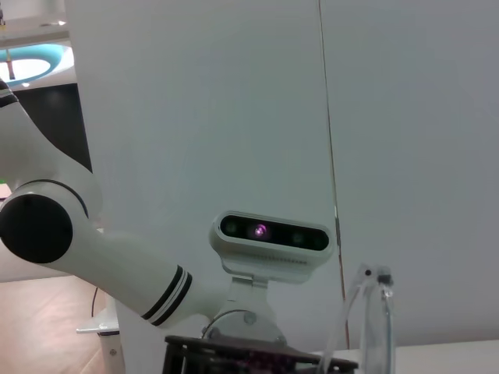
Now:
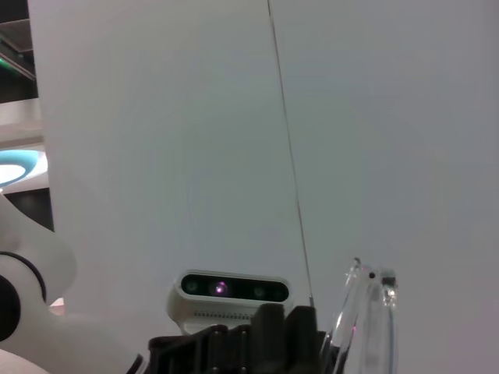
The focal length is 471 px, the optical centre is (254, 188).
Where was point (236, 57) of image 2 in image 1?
out of view
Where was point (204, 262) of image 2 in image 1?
[233, 177]
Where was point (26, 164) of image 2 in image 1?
[52, 59]
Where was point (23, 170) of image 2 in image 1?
[48, 65]
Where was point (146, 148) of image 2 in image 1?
[176, 59]
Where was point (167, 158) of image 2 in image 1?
[196, 70]
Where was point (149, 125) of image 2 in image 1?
[178, 34]
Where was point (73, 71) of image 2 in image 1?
out of view
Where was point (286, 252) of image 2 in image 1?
[314, 171]
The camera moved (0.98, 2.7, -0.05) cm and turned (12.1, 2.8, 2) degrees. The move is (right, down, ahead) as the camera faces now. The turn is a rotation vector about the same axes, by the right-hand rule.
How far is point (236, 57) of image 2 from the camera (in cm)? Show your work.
Same point in image 1: out of view, so can't triangulate
Depth ~ 78.0 cm
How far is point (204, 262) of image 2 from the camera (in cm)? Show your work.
Same point in image 1: (233, 177)
Lens distortion: small
With the camera's turn undone = (233, 177) rotated by (-12.1, -2.8, -2) degrees = (211, 279)
Disparity in y = 279 - 262 = 17 px
Pixels from centre = 279 - 188 = 91 px
Depth = (focal length * move down - pixels from centre * move ahead) / disparity = (471 * 2.7 - 91 * (-0.05)) / 17 = (1271.7 - (-4.55)) / 17 = 1276.25 / 17 = 75.1 cm
